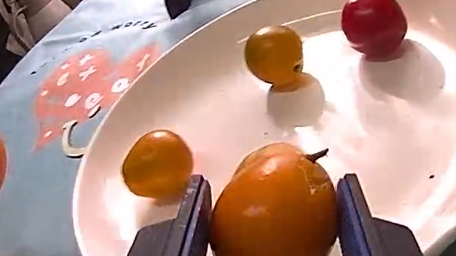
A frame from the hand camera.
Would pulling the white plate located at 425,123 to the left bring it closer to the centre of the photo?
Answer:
yes
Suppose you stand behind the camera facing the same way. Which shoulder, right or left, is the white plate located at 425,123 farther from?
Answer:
left
